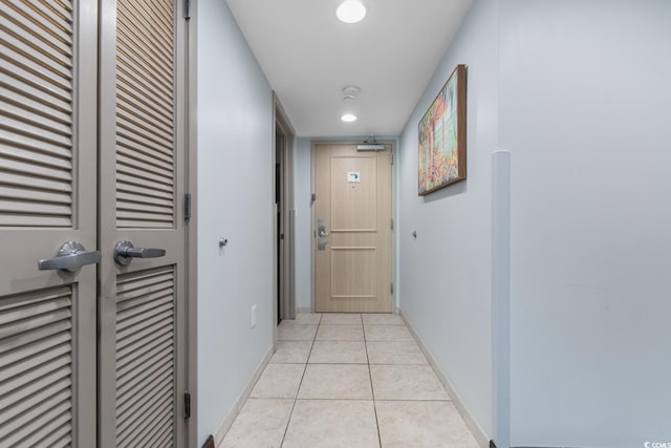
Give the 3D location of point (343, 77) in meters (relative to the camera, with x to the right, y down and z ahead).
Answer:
(0.06, -1.08, 2.35)

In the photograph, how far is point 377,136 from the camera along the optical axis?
389 cm

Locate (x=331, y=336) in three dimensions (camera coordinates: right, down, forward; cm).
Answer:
(-4, 108, 306)

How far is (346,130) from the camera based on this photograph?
3643 millimetres

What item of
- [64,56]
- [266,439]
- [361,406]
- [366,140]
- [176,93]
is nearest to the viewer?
[64,56]

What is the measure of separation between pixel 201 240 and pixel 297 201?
256 centimetres

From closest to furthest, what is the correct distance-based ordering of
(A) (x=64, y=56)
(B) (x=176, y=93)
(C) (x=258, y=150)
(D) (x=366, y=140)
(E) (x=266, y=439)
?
(A) (x=64, y=56) → (B) (x=176, y=93) → (E) (x=266, y=439) → (C) (x=258, y=150) → (D) (x=366, y=140)

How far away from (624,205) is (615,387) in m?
0.76

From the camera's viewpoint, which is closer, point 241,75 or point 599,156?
point 599,156

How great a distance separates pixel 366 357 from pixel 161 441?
171 centimetres

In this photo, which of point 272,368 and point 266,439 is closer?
point 266,439

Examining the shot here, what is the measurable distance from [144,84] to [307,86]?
1.68 meters

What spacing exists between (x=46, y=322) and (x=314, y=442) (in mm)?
1308

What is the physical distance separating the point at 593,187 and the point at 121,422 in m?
1.87

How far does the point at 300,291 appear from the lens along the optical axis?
3.95 m

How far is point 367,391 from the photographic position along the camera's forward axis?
200cm

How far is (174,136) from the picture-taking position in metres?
1.19

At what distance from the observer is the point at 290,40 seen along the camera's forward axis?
189cm

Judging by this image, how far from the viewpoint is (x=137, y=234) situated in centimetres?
97

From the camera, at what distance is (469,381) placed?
164 cm

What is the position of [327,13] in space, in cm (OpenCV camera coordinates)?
(-4, -109, 164)

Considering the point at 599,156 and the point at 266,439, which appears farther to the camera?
the point at 266,439

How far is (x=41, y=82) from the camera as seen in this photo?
660mm
